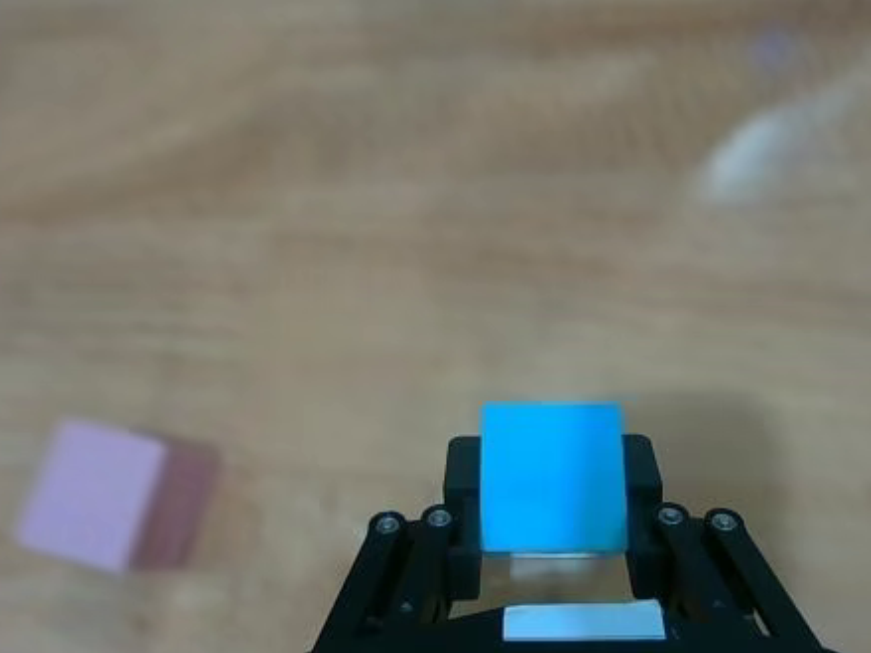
Distance of the light blue block at <552, 459> from the lens (mm)?
Answer:
158
Work out how far the pink block at <116, 505> is from the camera's viewpoint. Give it in mm.
Answer:
183
Measure the width of the light blue block at <552, 459> from the image. Give it in mm.
Answer:
29
Width of the pink block at <116, 505> please. Give it in mm.
Answer:
40
